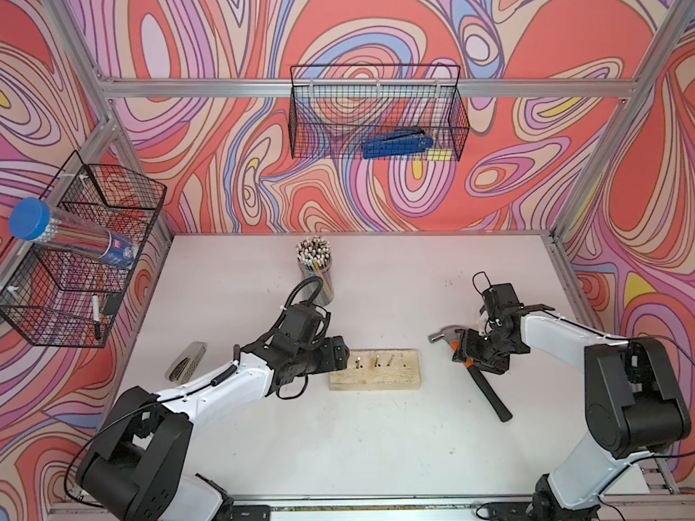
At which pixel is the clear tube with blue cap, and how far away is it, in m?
(34, 218), 0.626 m
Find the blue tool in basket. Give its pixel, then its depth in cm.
(385, 144), 83.4 cm
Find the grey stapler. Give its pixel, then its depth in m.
(182, 366), 0.934 m
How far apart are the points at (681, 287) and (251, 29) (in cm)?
101.2
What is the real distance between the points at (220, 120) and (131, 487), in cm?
82.3
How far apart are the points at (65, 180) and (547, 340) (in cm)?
91.9
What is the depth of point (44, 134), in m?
0.761
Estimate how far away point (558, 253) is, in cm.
122.6
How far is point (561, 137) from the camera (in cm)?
103.3
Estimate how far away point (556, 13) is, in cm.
82.1
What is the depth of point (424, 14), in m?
0.833
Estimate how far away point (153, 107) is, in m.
0.955
